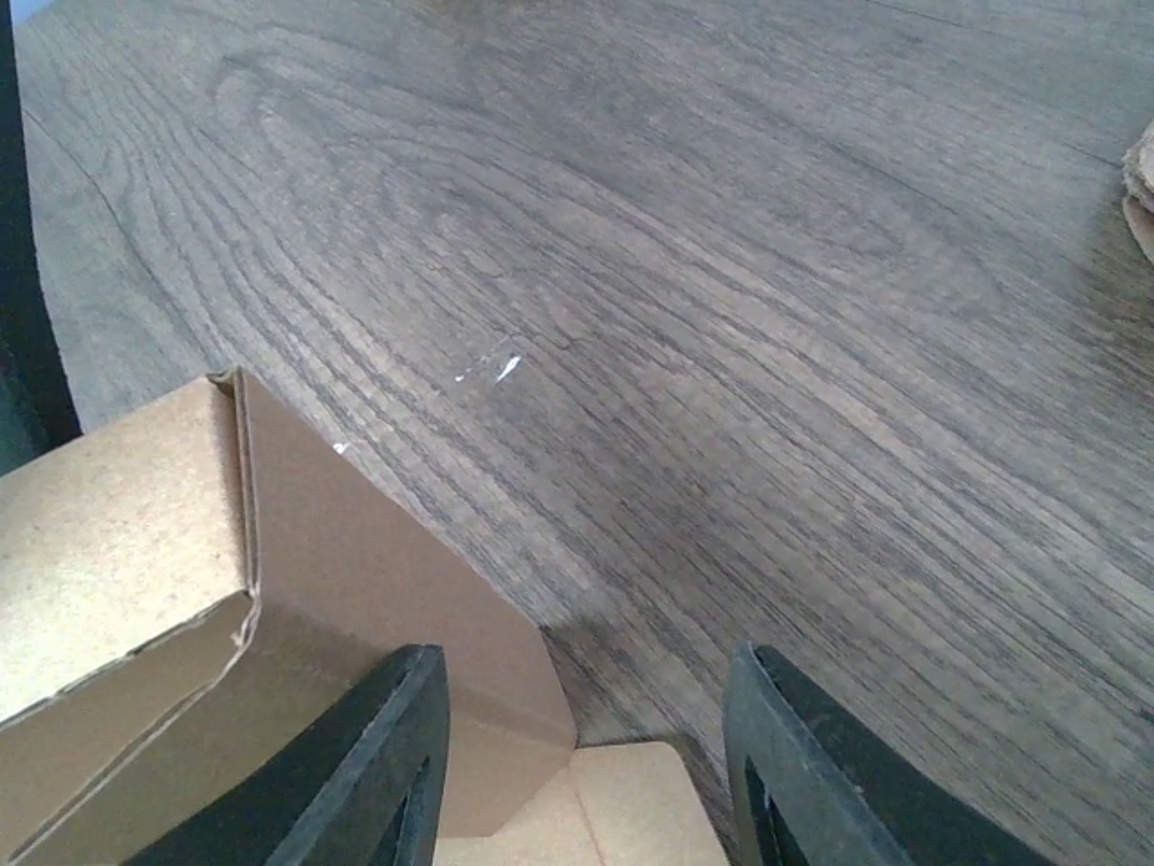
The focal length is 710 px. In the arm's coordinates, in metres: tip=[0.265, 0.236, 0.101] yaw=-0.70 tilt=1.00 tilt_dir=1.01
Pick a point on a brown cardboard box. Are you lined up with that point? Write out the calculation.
Brown cardboard box: pixel (206, 576)
Going straight down, the gripper lands at: (662, 762)
Gap right in the picture ~ -0.029 m
Gap up in the picture ~ 0.003 m
Picture right, in the arm's axes = (cos(yaw), sin(yaw)) = (cos(-0.70), sin(-0.70)) = (0.765, -0.644)
Picture up, in the arm's axes = (-sin(yaw), cos(yaw)) = (0.644, 0.765)
Move = gap right * picture right + gap up * picture up = -0.029 * (0.765, -0.644) + 0.003 * (0.644, 0.765) = (-0.020, 0.021) m
Target = tip + move = (0.265, 0.236) + (-0.020, 0.021) = (0.245, 0.257) m
Distance to move = sqrt((-0.020)**2 + 0.021**2) = 0.029 m
Lined up (within 0.02 m)? 0.029 >= 0.02, so no
